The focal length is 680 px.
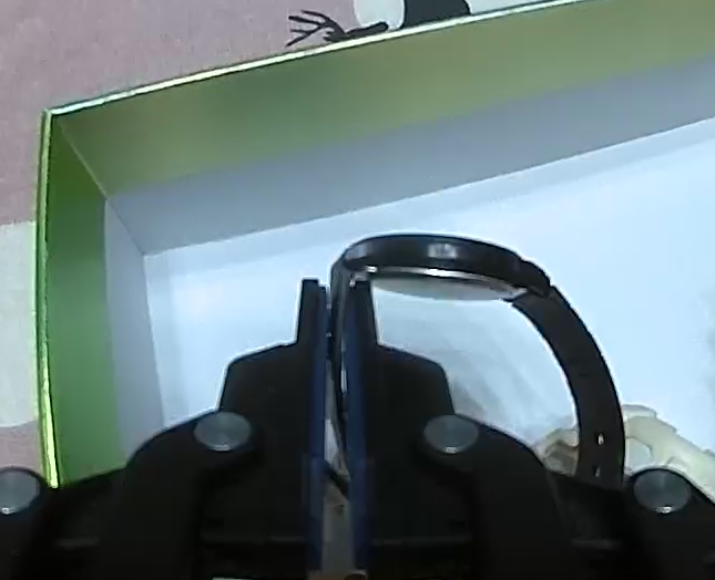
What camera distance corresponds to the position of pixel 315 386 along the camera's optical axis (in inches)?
3.78

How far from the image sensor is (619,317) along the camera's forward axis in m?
0.188

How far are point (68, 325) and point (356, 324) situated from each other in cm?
5.8

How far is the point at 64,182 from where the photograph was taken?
5.33 inches

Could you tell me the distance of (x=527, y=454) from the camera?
82 millimetres

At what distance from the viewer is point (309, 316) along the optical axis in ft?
0.369

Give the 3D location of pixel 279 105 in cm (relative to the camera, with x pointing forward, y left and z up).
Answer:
(14.8, 1.7, 4.1)

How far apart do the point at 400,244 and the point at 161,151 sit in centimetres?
6.8

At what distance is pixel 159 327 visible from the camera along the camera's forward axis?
190mm

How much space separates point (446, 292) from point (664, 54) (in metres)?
0.102

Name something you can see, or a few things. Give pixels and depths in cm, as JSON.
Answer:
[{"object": "green-walled box", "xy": [77, 266], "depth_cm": 13.7}, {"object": "black watch", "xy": [442, 255], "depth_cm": 11.7}]

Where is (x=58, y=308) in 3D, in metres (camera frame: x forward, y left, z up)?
(0.122, 0.057, -0.006)

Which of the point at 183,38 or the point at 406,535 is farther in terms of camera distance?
the point at 183,38

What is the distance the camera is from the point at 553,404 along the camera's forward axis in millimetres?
179

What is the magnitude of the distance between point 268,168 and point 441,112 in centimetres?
4.6

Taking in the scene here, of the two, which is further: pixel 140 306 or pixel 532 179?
pixel 532 179

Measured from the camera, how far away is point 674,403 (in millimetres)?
177

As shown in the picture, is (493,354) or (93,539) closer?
(93,539)
